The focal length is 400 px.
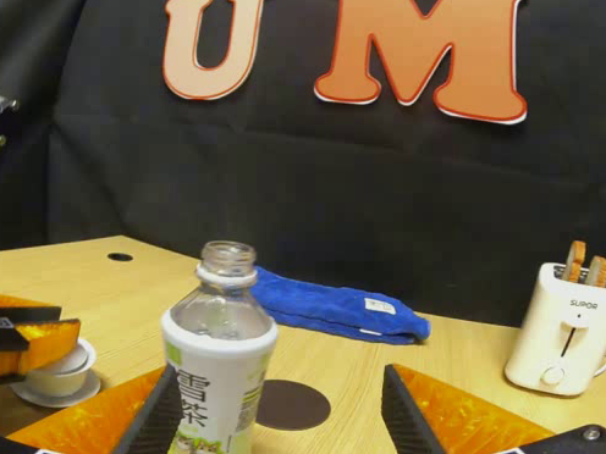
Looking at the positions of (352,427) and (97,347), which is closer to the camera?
(352,427)

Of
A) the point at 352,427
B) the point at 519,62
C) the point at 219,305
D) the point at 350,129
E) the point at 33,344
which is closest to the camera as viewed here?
the point at 219,305

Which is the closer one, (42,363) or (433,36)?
(42,363)

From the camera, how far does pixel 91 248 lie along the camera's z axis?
0.671 m

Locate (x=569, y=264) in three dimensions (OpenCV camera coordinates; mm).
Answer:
(305, 53, 372)

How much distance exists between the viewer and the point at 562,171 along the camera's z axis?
43.3cm

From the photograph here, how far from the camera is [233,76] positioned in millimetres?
627

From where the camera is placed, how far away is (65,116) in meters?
0.793

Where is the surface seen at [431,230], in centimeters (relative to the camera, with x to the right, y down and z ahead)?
(18.2, 0.7, 53.4)

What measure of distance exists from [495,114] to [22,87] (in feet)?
3.271

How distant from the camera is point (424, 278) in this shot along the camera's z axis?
555 mm

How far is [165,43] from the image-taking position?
0.686 metres

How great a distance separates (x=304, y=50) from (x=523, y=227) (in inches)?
17.56

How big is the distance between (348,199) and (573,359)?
39.4 cm

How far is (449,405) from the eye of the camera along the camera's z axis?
109 millimetres

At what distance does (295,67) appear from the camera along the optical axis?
1.896 feet

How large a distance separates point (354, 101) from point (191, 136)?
1.031ft

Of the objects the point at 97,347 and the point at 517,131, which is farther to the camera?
the point at 517,131

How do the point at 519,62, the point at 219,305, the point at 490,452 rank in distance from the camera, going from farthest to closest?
the point at 519,62 → the point at 219,305 → the point at 490,452

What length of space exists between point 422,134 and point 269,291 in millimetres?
329

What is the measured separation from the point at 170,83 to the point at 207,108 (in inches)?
4.63

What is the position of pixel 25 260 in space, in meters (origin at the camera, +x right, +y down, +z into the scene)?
(-0.460, 0.072, 0.534)

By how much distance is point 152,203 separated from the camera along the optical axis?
73.7cm
